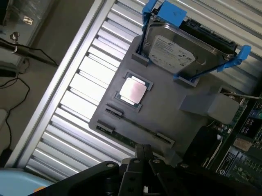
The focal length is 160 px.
Q1. So how far is the spot at pixel (8, 177) from the spot at pixel (39, 166), in cm? Round it.
A1. 5

Q2. Work out how far the grey tray @ (171, 106) is from the camera's viewpoint. Give it in cm. Round it.
A2. 32

Q3. camera distance: the spot at pixel (207, 33) less than the spot at pixel (221, 142)? Reply YES or NO.
A3. YES.

Q4. Between the spot at pixel (177, 40) and the spot at pixel (39, 166), which is nearer the lens?
A4. spot at pixel (177, 40)

